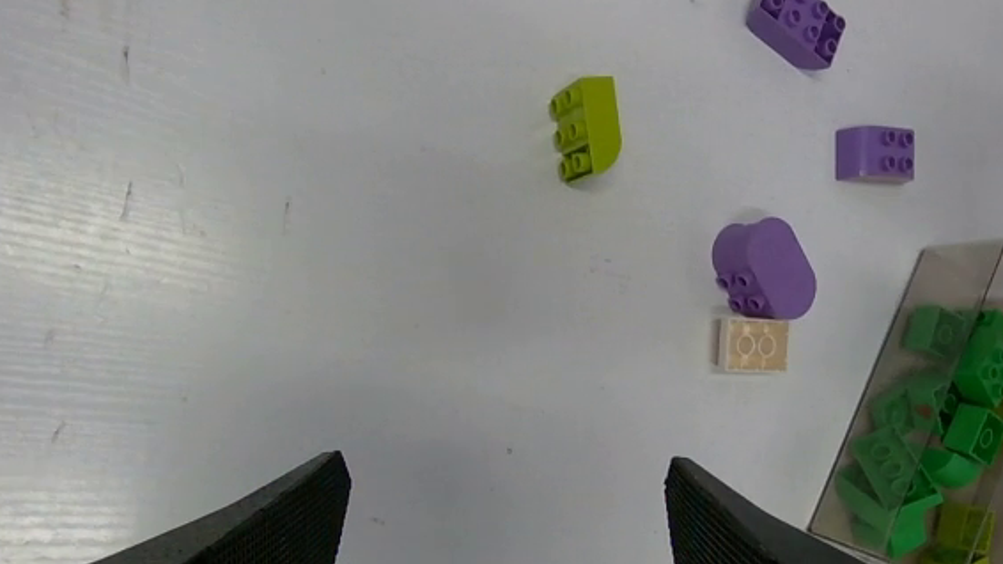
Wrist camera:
Question: Is the yellow-green lego at (587, 139) small enough across to fit a 2.1 cm opening? True or false?
Answer: false

Question: The green brick at (977, 433) and the yellow-green lego at (587, 139): which is further from the camera?
Answer: green brick

Question: distance the yellow-green lego at (587, 139) and the green brick at (977, 433)
Measure in centimetres. A rough figure will do. Leave out the unit.
Answer: 32

